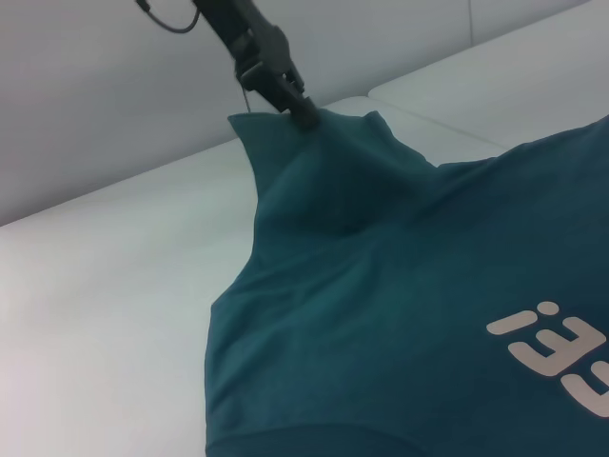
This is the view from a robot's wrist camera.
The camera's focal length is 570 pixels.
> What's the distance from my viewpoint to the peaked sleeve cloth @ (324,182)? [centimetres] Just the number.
52.4
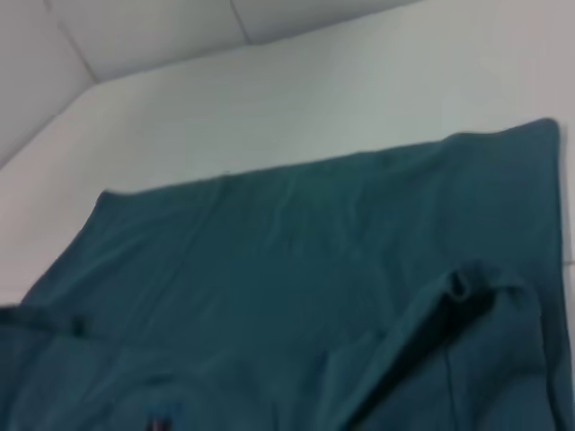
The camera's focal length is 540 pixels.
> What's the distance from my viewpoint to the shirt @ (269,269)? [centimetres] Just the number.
47.4
